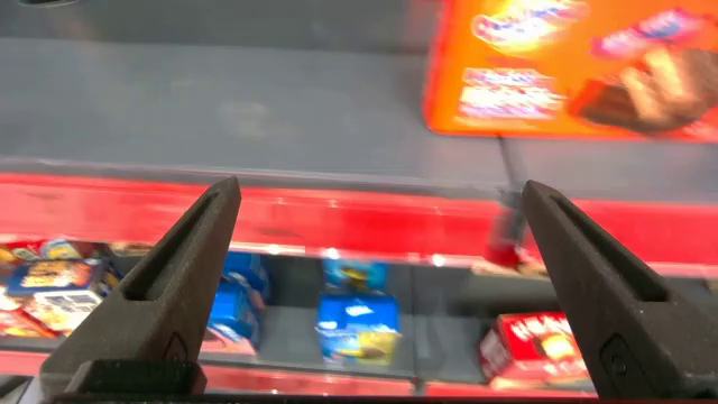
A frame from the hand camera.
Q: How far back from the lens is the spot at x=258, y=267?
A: Maybe 526 millimeters.
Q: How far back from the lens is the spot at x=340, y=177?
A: Maybe 208 millimeters.
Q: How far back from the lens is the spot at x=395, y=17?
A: Maybe 333 millimeters.
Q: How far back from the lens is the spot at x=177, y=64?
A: Maybe 278 millimeters.
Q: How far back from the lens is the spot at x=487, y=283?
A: Maybe 622 millimeters.
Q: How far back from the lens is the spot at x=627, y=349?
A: Maybe 74 millimeters.
